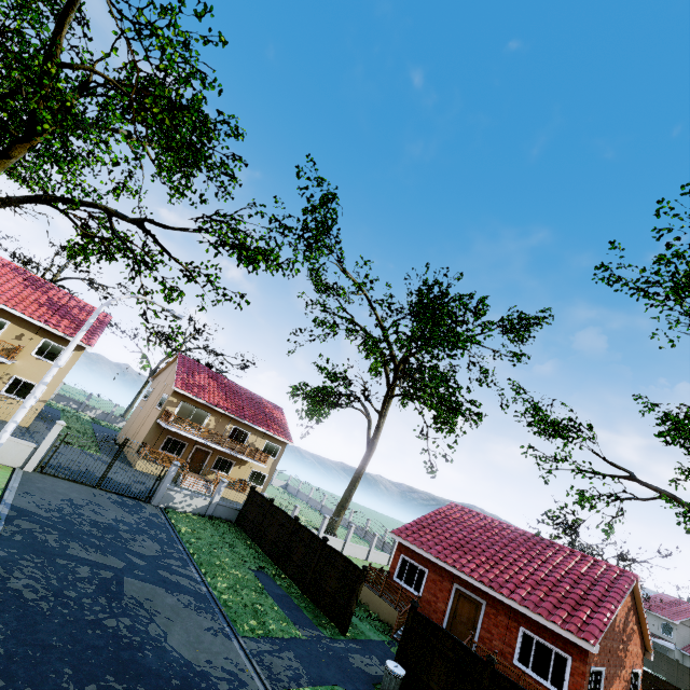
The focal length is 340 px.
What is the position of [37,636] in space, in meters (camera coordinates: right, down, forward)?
(-6.84, 6.48, 7.66)

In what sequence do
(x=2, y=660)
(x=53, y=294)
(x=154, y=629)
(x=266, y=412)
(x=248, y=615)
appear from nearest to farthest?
1. (x=2, y=660)
2. (x=154, y=629)
3. (x=248, y=615)
4. (x=53, y=294)
5. (x=266, y=412)

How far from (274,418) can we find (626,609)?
30.7 metres

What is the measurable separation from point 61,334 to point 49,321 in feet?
4.03

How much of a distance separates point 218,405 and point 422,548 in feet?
70.0

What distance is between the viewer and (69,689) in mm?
6797

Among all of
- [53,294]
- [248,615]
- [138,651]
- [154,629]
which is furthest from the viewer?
[53,294]

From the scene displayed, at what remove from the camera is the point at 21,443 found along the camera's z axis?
54.4ft

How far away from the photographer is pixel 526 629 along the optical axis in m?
15.1

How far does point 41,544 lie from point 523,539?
22729mm

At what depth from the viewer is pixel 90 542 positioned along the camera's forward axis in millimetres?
12625

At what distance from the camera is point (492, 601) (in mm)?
16469

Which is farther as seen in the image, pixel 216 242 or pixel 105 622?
pixel 216 242

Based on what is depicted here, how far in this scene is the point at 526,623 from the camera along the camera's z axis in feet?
49.9

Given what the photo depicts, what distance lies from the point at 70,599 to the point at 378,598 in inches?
566

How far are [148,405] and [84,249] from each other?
1947cm

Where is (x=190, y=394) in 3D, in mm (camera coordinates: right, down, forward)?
(-13733, 4354, 30625)

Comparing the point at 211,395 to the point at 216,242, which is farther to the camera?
the point at 211,395

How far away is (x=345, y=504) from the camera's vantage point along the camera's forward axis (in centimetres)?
3559

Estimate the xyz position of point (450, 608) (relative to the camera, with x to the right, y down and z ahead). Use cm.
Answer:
(532, 1335, 1747)

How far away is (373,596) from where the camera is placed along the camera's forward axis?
18.5 metres

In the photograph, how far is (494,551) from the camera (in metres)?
19.0
